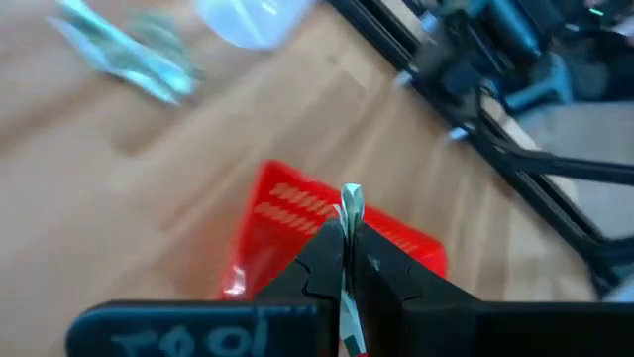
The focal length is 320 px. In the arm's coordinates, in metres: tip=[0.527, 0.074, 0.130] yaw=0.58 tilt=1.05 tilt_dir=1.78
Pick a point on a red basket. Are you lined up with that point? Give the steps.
Red basket: pixel (291, 201)
Where the gripper would land if lowered straight down: (227, 309)
Offset right in the image: about 0.023 m
Offset up in the image: about 0.066 m
Image right, in the arm's axes = (cos(yaw), sin(yaw)) = (cos(0.58), sin(0.58)) = (0.836, 0.548)
Image up, in the arm's axes = (-sin(yaw), cos(yaw)) = (-0.548, 0.836)
Move = offset right * image right + offset up * image up = 0.023 * (0.836, 0.548) + 0.066 * (-0.548, 0.836) = (-0.017, 0.068) m
New position = tip + move = (0.527, 0.074) + (-0.017, 0.068) = (0.510, 0.142) m
Distance to move = sqrt((-0.017)^2 + 0.068^2) = 0.070 m
Lined up (within 0.02 m)? 0.070 >= 0.02, so no
